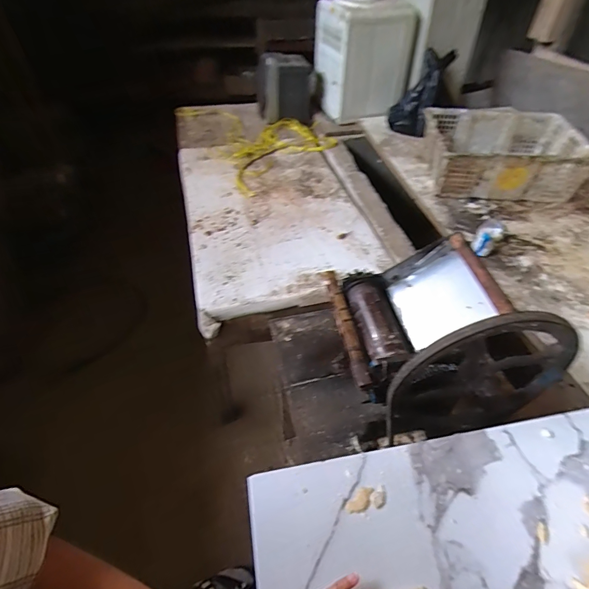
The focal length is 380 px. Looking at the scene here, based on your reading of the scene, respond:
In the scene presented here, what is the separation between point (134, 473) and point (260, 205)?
104.0cm

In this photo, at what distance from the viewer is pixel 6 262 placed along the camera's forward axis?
62.63 inches

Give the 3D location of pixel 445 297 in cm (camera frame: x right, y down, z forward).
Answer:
(23.7, 0.3, 59.7)

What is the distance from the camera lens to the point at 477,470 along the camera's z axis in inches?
17.69

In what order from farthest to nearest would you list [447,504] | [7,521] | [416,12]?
1. [416,12]
2. [447,504]
3. [7,521]

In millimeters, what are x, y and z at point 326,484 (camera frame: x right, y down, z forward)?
(36, 211, 439)

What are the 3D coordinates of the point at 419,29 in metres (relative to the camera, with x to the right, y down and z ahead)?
(0.493, -1.047, 1.439)

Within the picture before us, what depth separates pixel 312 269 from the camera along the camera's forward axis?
104.0 cm

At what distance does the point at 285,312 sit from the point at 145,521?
0.918m

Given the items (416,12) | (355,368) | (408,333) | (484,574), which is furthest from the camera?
(416,12)

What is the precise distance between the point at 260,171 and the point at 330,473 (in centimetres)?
118.0

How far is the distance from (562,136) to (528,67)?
1.975ft

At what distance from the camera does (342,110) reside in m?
1.578

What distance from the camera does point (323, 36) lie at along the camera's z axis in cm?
154.5

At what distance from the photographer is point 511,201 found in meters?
1.207

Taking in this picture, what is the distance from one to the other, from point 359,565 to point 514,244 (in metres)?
0.960

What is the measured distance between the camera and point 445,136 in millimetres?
1389

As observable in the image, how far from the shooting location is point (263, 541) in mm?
400

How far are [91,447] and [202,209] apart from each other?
0.950 m

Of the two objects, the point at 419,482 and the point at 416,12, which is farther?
the point at 416,12

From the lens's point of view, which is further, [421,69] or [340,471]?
[421,69]

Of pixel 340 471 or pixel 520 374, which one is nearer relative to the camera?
pixel 340 471

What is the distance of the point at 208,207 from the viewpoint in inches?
48.64
